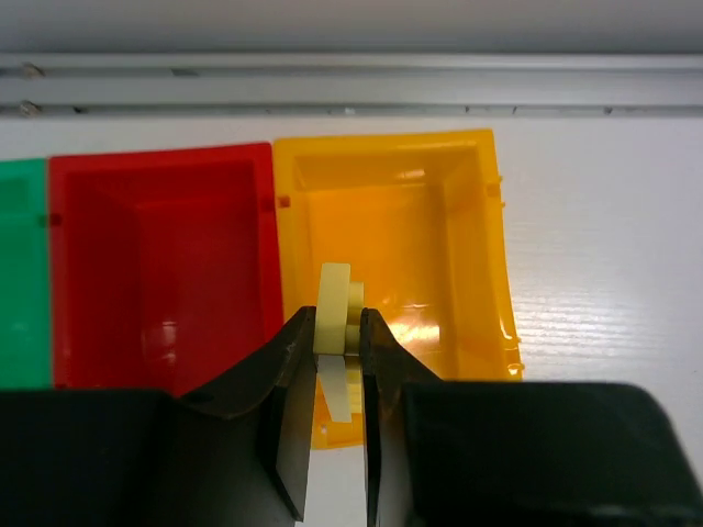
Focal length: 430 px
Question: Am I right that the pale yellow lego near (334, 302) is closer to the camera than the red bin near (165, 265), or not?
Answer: yes

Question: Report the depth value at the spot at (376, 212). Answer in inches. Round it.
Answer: 11

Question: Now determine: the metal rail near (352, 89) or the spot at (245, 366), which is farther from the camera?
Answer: metal rail near (352, 89)

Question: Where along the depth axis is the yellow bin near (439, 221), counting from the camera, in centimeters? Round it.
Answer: 29

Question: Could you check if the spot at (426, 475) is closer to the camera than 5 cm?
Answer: yes

